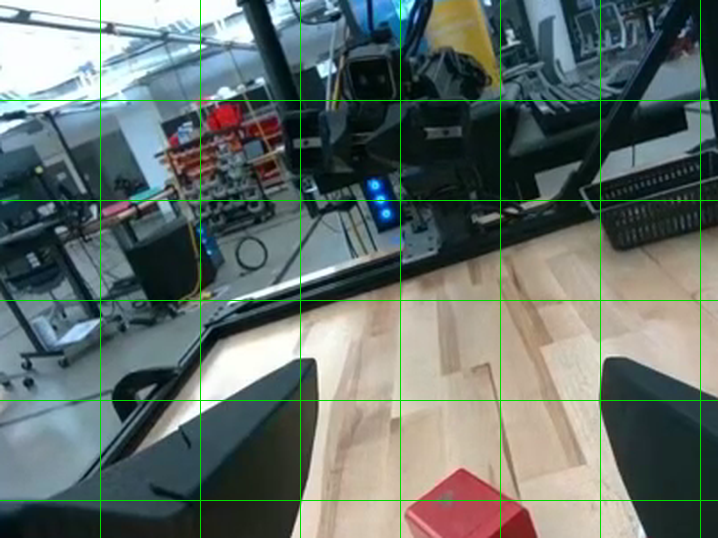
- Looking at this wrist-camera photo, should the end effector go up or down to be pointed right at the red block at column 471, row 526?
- Down.
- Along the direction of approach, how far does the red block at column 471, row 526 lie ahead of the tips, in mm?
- 131 mm.
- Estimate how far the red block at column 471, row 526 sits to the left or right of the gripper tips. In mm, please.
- 19 mm to the right.
